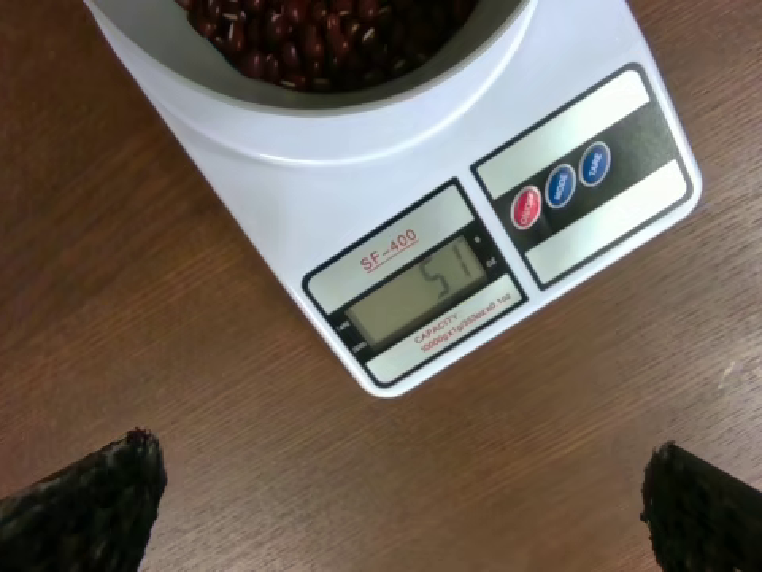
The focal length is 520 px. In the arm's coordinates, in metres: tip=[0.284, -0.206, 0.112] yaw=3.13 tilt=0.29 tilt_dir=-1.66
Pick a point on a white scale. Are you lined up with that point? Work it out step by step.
White scale: pixel (432, 207)
Where the gripper would land: (405, 329)
Offset right in the picture ≈ 0.009 m
Offset up in the picture ≈ 0.046 m
Picture right, in the arm's axes = (cos(yaw), sin(yaw)) = (cos(3.13), sin(3.13)) = (-1.000, 0.012)
Picture up, in the arm's axes = (-sin(yaw), cos(yaw)) = (-0.012, -1.000)
Move = offset right · picture right + offset up · picture up = 0.009 · (-1.000, 0.012) + 0.046 · (-0.012, -1.000) = (-0.010, -0.046) m
Target = tip + move = (0.284, -0.206) + (-0.010, -0.046) = (0.274, -0.252) m
Distance to move = √((-0.010)² + (-0.046)²) = 0.047 m
Lined up (within 0.02 m)? 0.047 ≥ 0.02, so no
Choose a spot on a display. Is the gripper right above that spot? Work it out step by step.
Display: pixel (446, 272)
Where the gripper would land: (405, 329)
Offset right in the picture ≈ 0.015 m
Offset up in the picture ≈ 0.022 m
Picture right, in the arm's axes = (cos(yaw), sin(yaw)) = (cos(3.13), sin(3.13)) = (-1.000, 0.012)
Picture up, in the arm's axes = (-sin(yaw), cos(yaw)) = (-0.012, -1.000)
Move = offset right · picture right + offset up · picture up = 0.015 · (-1.000, 0.012) + 0.022 · (-0.012, -1.000) = (-0.015, -0.022) m
Target = tip + move = (0.284, -0.206) + (-0.015, -0.022) = (0.269, -0.228) m
Distance to move = √((-0.015)² + (-0.022)²) = 0.027 m
Lined up (within 0.02 m)? 0.027 ≥ 0.02, so no
